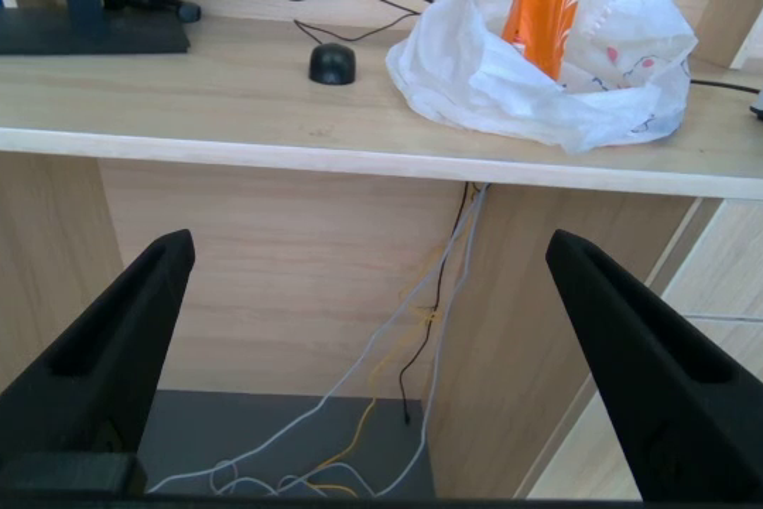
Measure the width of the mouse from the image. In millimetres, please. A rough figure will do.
The mouse is approximately 49 mm in width.

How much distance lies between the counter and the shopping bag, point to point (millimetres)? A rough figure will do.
A straight line from the counter to the shopping bag would be 292 mm long.

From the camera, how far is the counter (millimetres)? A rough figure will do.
From where the picture was taken, the counter is about 376 mm away.

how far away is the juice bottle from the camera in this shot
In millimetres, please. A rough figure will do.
The juice bottle lies at roughly 444 mm from the camera.

